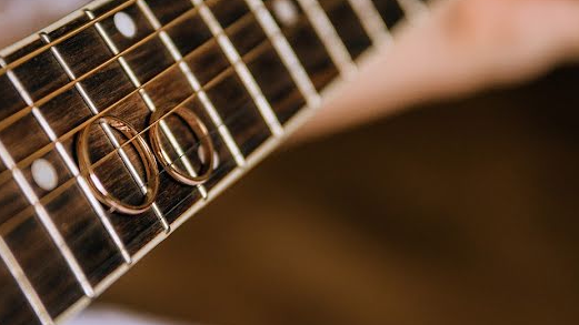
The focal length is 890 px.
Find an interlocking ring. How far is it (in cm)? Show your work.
Position in the image: (145, 161)
Edge pixels: (93, 119), (145, 210)
Size in pixels = √((145 − 93)² + (210 − 119)²) = 105 px
Real size ≈ 2.1 cm
Depth = focal length × real size / size in pixels = 890 × 2.1 / 105 = 17.8 cm
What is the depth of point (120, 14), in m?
0.187
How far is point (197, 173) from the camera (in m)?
0.191
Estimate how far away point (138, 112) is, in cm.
18.3
